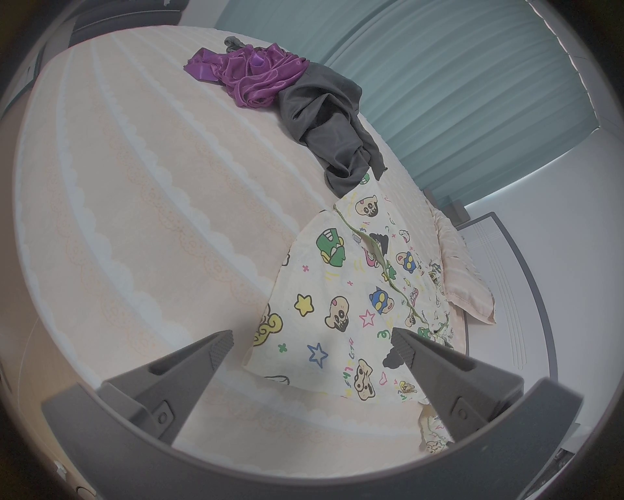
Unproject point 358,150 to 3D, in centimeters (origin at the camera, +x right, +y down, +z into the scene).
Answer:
(9.4, -20.0, 30.3)

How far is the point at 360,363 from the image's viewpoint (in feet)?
0.574

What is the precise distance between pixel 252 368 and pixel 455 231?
4.061ft

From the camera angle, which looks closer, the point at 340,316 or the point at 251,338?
the point at 251,338

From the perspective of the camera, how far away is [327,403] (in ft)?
0.434

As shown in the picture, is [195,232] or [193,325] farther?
[195,232]

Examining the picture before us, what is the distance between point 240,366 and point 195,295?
63 mm

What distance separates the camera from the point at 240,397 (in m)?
0.095

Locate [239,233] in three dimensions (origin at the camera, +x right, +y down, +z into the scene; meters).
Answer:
(-0.067, -0.015, 0.148)

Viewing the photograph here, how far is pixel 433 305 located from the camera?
0.370 meters

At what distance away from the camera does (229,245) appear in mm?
138

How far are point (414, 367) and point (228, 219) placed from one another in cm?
17.3

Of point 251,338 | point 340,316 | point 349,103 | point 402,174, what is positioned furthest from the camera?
point 402,174

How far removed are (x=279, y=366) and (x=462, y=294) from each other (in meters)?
0.778

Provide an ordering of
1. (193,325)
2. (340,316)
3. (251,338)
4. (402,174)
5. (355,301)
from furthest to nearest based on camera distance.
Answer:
(402,174) → (355,301) → (340,316) → (251,338) → (193,325)

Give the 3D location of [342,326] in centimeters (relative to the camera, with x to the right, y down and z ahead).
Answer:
(3.5, 8.7, 18.1)

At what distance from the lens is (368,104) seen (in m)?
1.044

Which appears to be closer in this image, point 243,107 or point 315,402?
point 315,402

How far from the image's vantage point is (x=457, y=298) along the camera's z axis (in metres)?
0.545

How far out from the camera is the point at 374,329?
211 mm

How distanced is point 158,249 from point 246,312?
84 millimetres

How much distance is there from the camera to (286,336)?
5.23 inches

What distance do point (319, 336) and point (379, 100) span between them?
1592 mm
